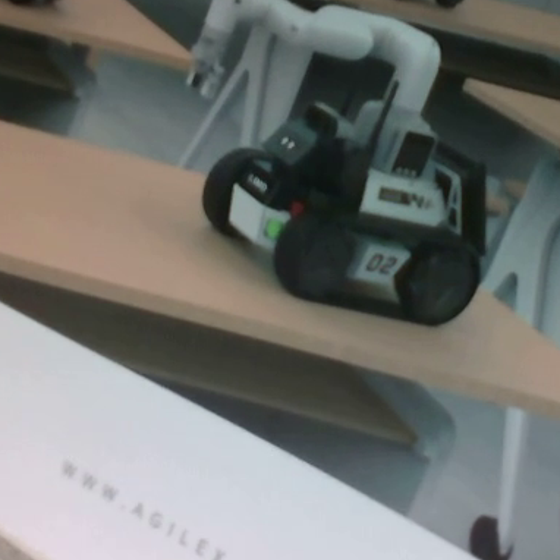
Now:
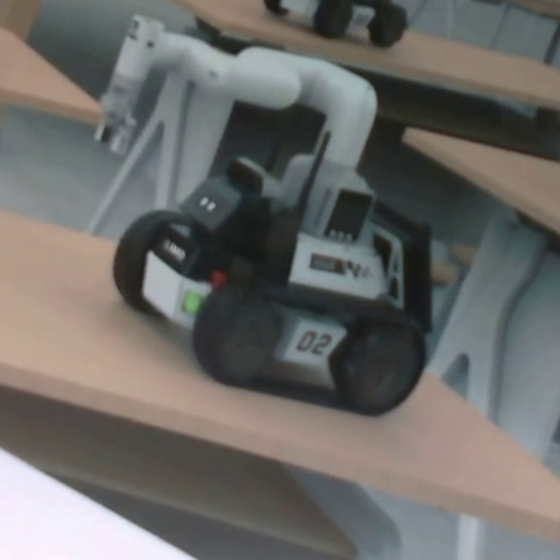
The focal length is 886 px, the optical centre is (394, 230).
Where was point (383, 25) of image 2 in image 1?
out of view
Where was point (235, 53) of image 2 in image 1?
[314, 10]
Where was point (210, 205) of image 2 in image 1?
[290, 144]
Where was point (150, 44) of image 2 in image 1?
[237, 0]
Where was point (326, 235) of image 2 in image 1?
[393, 171]
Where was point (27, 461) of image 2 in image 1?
[123, 363]
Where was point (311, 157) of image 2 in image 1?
[381, 103]
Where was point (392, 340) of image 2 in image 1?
[450, 261]
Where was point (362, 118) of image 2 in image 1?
[427, 69]
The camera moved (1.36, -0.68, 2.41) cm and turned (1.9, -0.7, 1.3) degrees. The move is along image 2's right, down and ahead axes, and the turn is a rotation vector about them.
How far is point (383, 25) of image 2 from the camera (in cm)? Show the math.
Match in image 1: out of view, so can't triangulate
Depth: about 15.4 cm
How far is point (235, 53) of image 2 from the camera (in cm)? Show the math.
Match in image 1: (314, 10)
Lens distortion: small
With the camera's turn undone = (314, 10) rotated by (-1.9, 0.7, -1.3) degrees = (321, 43)
Disparity in x = 321 - 235 = 86 px
Pixels from centre = 321 - 394 = -73 px
Depth = (focal length * move right - pixels from centre * move ahead) / disparity = (886 * 1.36 - (-73) * 2.41) / 86 = (1204.96 - (-175.93)) / 86 = 1380.89 / 86 = 16.1 cm
